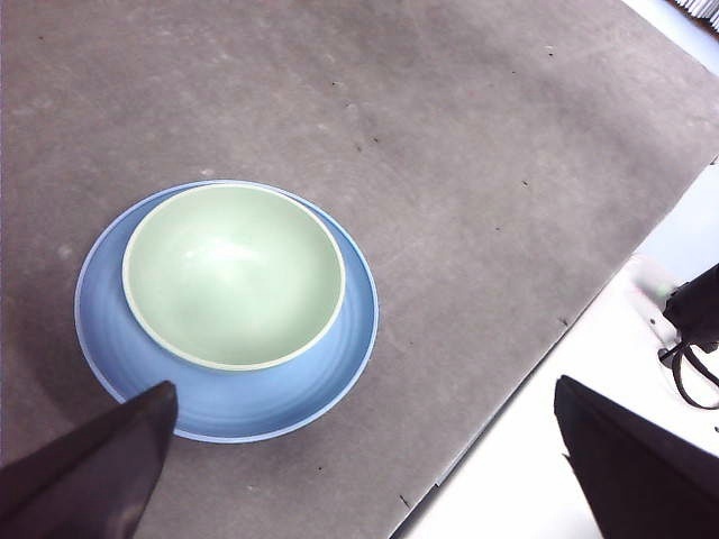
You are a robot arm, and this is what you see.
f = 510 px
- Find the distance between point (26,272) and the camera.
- 34.7cm
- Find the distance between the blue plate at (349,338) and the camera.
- 37.5cm
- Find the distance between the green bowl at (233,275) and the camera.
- 38.1cm
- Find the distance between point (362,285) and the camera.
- 40.1cm
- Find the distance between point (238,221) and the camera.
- 38.3cm
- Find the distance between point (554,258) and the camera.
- 49.7cm
